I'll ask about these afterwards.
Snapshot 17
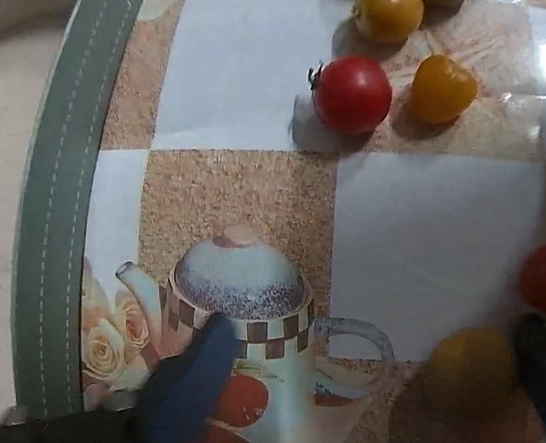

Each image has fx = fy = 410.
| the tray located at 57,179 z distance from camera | 0.119 meters. |
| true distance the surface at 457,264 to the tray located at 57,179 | 0.128 meters. |
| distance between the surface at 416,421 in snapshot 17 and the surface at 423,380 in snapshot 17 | 0.014 meters. |
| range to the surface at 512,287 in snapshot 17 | 0.107 meters. |
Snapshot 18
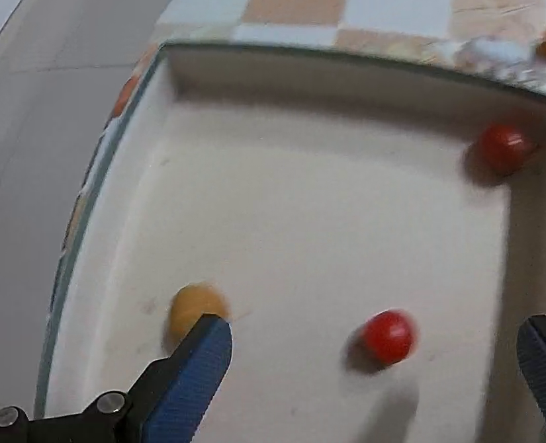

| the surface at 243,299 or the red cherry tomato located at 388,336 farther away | The surface at 243,299. |
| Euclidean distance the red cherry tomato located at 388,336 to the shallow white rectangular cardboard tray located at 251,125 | 0.128 meters. |
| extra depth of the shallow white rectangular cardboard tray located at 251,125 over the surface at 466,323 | 0.057 meters. |
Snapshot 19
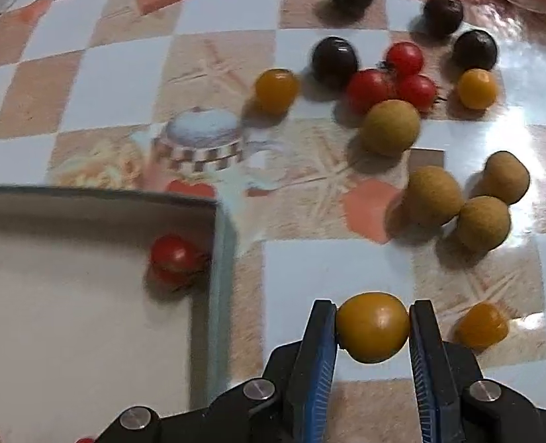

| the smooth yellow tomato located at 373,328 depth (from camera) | 0.110 meters. |
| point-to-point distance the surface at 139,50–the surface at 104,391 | 0.193 meters. |
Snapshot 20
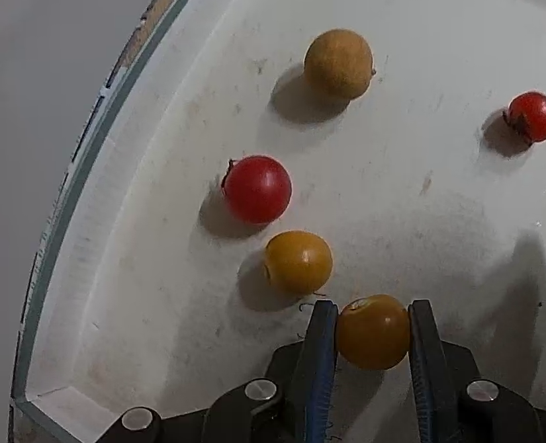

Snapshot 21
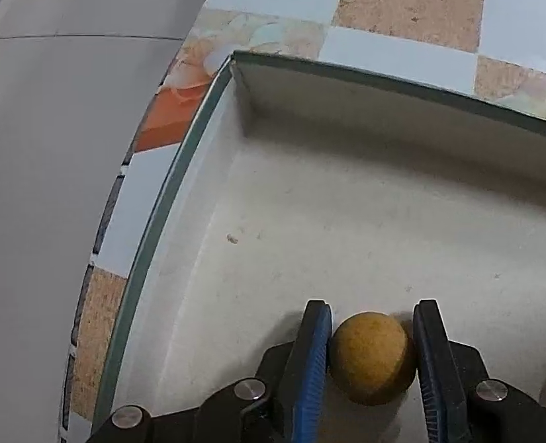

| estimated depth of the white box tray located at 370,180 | 0.140 meters. |
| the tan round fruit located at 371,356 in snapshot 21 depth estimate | 0.102 meters. |
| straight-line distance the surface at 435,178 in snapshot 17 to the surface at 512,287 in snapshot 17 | 0.042 meters. |
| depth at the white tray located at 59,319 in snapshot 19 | 0.184 meters. |
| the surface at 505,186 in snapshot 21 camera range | 0.128 meters. |
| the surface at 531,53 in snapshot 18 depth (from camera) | 0.190 meters. |
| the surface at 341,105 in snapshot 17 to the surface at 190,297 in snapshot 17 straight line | 0.076 meters. |
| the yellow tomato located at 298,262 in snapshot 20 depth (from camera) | 0.128 meters. |
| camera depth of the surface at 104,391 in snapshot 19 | 0.171 meters. |
